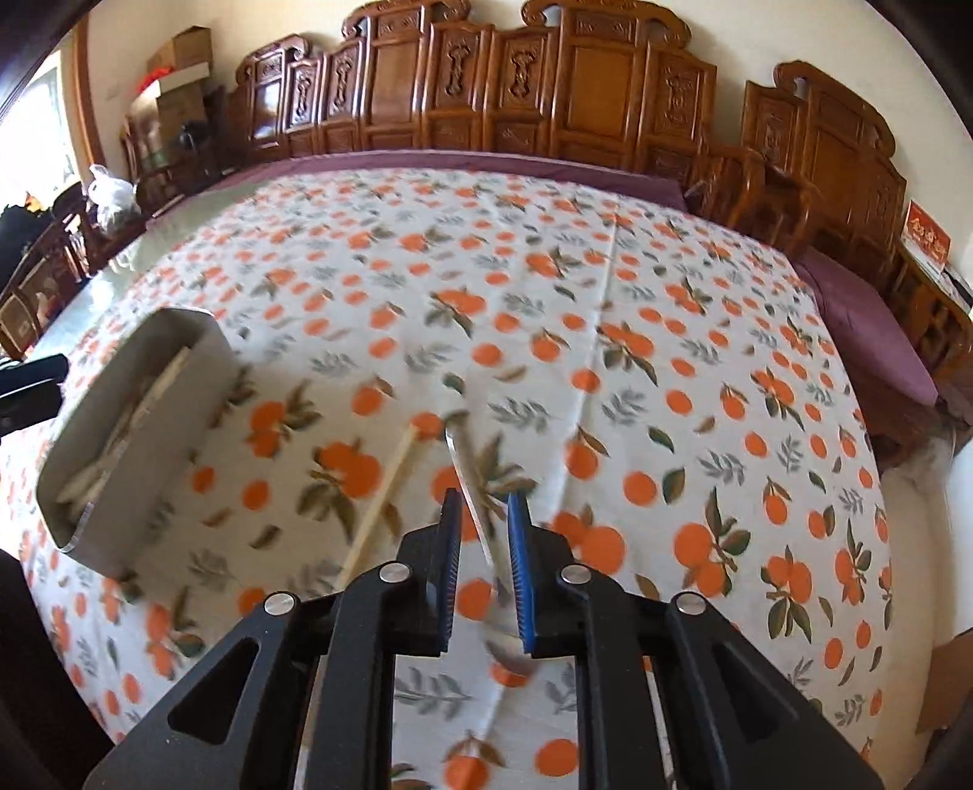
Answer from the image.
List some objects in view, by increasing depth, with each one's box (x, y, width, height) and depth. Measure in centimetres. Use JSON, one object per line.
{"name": "metal spoon", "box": [445, 420, 93, 256], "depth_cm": 15.4}
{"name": "wooden chopstick", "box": [334, 424, 85, 167], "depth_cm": 17.1}
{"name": "wooden chair", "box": [686, 140, 79, 89], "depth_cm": 54.1}
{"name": "purple seat cushion", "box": [216, 149, 471, 63], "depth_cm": 79.9}

